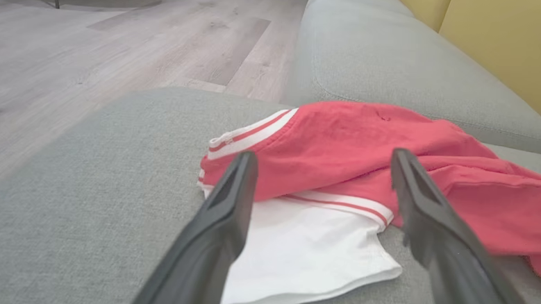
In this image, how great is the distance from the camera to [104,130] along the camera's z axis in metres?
0.355

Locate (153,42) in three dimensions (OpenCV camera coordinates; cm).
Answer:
(-52.1, -49.6, 158.9)

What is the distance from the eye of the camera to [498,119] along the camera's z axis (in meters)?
0.601

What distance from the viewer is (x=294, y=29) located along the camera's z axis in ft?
7.435

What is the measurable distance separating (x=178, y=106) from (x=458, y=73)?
64.3cm

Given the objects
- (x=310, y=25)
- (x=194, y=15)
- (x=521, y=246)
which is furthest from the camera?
(x=194, y=15)

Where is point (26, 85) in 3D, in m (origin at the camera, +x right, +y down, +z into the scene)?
(-0.738, -0.204, 1.115)

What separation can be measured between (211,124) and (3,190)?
178 mm

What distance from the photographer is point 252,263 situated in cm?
22.8

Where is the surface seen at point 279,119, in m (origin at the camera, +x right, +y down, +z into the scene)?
(0.008, -0.026, 0.276)

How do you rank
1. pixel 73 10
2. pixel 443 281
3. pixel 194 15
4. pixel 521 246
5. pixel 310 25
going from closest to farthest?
1. pixel 443 281
2. pixel 521 246
3. pixel 310 25
4. pixel 73 10
5. pixel 194 15

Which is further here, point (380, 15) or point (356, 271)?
point (380, 15)

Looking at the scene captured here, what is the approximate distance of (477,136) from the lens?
1.937 feet

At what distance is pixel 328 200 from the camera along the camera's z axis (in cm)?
27.2

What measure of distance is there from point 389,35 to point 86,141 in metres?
0.844

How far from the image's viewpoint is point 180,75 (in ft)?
4.416

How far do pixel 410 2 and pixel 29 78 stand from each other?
190.5 centimetres

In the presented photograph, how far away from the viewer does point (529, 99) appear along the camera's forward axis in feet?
2.516

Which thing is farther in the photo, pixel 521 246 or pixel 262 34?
pixel 262 34

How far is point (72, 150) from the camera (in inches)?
12.83

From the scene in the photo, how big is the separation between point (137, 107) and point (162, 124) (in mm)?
51

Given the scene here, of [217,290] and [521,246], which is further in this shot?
[521,246]

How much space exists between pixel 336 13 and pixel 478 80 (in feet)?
1.814
